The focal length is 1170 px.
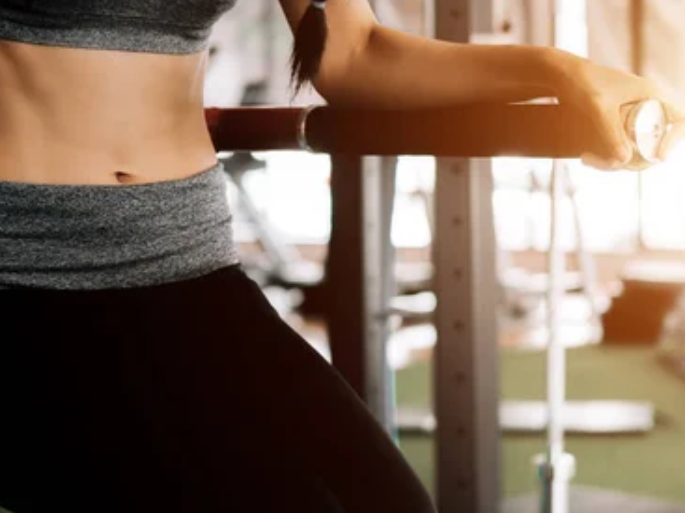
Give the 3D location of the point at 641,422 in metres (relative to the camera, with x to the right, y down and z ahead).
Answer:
(1.05, 0.58, 4.10)

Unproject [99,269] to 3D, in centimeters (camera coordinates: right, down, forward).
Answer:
(-20, 1, 95)

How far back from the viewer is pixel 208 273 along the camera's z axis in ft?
3.43

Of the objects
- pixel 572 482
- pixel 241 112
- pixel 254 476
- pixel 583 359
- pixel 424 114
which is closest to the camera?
pixel 254 476

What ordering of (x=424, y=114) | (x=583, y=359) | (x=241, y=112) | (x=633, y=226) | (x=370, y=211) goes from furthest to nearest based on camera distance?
(x=633, y=226), (x=583, y=359), (x=370, y=211), (x=241, y=112), (x=424, y=114)

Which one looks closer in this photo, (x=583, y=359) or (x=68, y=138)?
(x=68, y=138)

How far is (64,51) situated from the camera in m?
0.98

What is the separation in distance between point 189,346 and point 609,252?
7.74 m

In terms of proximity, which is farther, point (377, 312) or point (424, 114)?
point (377, 312)

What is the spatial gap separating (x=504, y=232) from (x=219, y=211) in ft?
22.9

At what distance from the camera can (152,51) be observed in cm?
103

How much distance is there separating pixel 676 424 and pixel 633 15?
15.2ft

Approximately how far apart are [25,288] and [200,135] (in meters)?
0.26

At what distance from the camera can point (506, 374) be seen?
535cm

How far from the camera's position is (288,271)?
696cm

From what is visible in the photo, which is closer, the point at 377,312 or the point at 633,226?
the point at 377,312

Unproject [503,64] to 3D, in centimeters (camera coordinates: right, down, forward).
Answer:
(14, -17, 101)

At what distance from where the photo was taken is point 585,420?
4183 mm

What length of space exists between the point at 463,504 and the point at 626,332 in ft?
15.6

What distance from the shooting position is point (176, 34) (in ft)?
3.44

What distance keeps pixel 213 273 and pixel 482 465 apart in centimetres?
81

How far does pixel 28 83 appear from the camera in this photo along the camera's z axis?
97 centimetres

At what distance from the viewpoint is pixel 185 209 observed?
1038 mm
